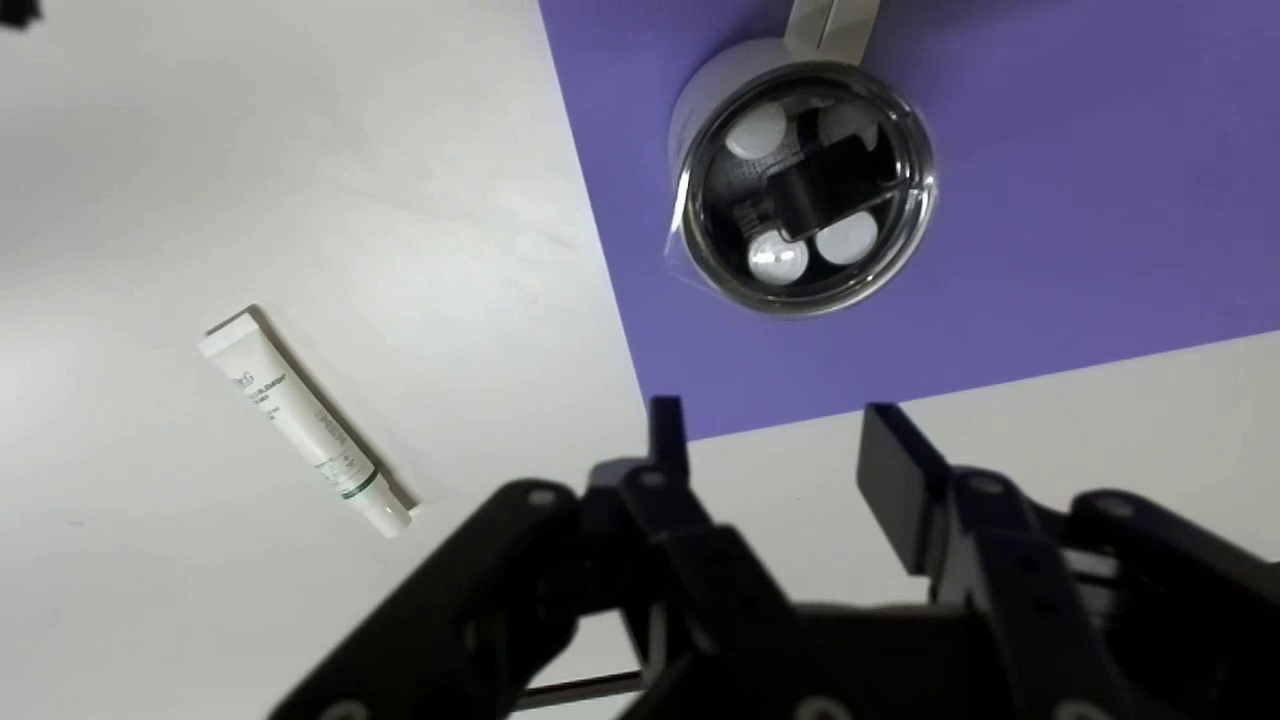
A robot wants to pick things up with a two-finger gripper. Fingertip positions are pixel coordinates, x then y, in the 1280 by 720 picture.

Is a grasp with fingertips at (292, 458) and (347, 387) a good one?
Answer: Yes

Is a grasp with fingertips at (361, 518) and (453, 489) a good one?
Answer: No

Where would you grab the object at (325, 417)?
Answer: [[288, 447], [355, 404]]

